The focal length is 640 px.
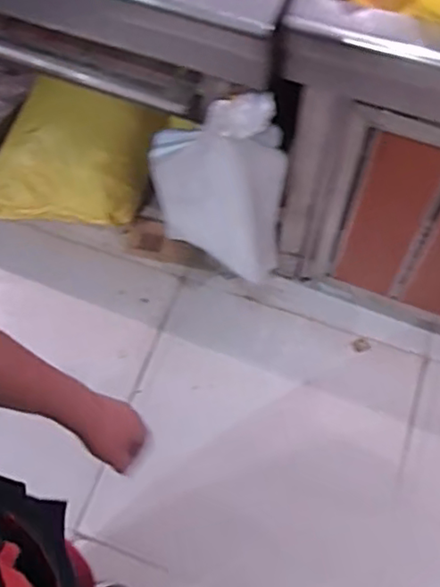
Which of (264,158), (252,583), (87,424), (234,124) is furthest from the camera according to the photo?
(252,583)

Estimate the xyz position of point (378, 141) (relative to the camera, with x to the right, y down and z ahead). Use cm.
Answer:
(25.5, -24.4, 99.6)

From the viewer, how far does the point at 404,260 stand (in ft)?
4.22

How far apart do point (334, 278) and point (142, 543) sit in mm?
666

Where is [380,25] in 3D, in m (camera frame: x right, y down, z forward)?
(0.211, -0.350, 0.794)

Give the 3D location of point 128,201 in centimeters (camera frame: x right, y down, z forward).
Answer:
(-21.5, -21.6, 147.5)

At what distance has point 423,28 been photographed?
0.79m

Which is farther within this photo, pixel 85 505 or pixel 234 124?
pixel 85 505

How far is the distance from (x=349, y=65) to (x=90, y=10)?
1.217 feet

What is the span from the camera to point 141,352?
1454 millimetres

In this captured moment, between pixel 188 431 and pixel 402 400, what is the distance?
1.526 ft

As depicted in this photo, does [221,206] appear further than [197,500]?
No

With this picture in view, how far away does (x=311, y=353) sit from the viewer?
4.824 ft

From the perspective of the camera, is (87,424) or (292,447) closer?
(87,424)

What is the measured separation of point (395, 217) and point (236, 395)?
1.739 ft

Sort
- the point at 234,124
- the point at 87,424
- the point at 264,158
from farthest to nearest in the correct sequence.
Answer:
the point at 264,158, the point at 234,124, the point at 87,424

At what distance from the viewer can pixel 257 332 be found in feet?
4.90

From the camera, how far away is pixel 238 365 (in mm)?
1464

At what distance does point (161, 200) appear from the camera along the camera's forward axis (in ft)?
3.86

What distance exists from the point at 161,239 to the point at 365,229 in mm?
531

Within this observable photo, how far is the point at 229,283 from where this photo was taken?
1527mm

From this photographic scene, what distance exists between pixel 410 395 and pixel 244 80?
837 mm

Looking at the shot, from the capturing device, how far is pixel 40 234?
1568 mm
